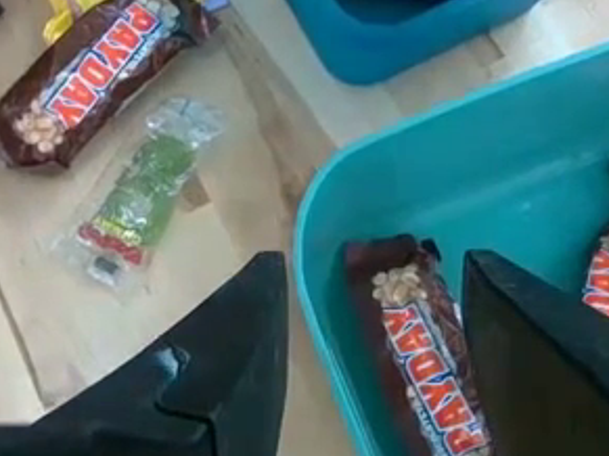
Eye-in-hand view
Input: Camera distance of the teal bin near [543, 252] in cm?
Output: 27.4 centimetres
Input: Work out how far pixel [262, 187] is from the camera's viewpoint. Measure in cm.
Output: 27.9 centimetres
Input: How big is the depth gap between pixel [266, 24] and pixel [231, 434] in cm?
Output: 23.0 centimetres
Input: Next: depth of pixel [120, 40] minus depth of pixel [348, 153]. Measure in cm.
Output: 6.5 centimetres
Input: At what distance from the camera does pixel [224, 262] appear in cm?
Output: 27.1 centimetres
